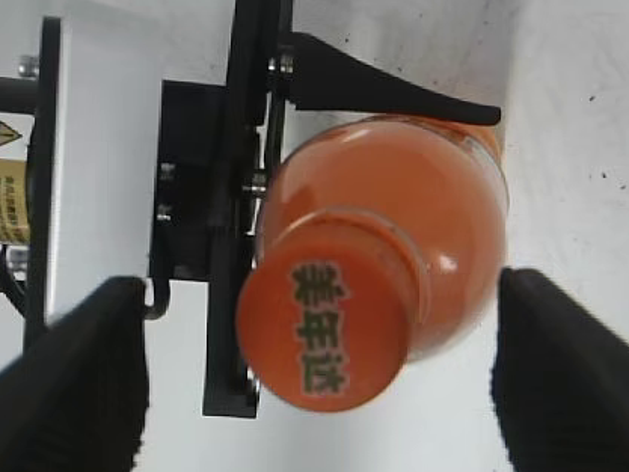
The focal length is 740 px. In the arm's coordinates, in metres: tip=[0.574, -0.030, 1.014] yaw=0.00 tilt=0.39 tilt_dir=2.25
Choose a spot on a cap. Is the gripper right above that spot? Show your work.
Cap: at (326, 331)
Where the gripper would land: (322, 329)
Gap right in the picture ≈ 0.001 m
Gap up in the picture ≈ 0.001 m
Picture right, in the arm's axes = (cos(yaw), sin(yaw)) = (cos(0.00), sin(0.00)) = (1.000, 0.000)
Picture up, in the arm's axes = (-sin(yaw), cos(yaw)) = (0.000, 1.000)
Move = gap right · picture right + gap up · picture up = 0.001 · (1.000, 0.000) + 0.001 · (0.000, 1.000) = (0.001, 0.001) m
Target = tip + move = (0.574, -0.030) + (0.001, 0.001) = (0.575, -0.029) m
Distance to move = √(0.001² + 0.001²) = 0.001 m
Lined up (within 0.02 m)? 0.001 < 0.02, so yes
